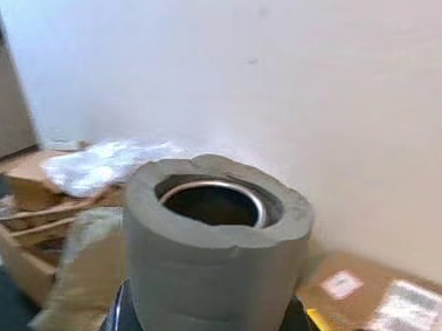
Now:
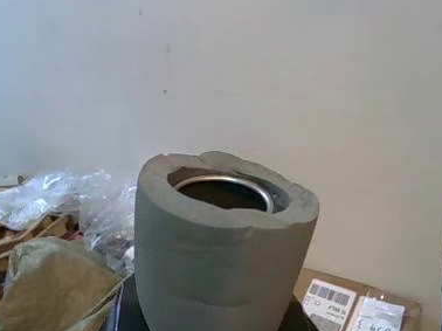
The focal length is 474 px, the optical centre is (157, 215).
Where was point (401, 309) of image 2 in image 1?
out of view
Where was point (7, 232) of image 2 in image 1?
[67, 198]
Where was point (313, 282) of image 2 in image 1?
[394, 283]
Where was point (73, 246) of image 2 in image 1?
hidden
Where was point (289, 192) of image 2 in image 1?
on the gripper
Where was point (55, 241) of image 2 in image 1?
[120, 212]
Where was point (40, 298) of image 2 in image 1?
[103, 271]
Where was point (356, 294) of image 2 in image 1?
out of view
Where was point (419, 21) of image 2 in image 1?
out of view
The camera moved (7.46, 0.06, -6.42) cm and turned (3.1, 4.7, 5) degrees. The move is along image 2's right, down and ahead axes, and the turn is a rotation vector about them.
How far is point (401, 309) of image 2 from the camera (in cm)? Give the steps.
In image 1: out of view, so can't triangulate
Depth ≈ 91.6 cm
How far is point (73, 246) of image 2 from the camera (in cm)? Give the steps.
In image 1: hidden, so can't triangulate
Depth ≈ 113.6 cm
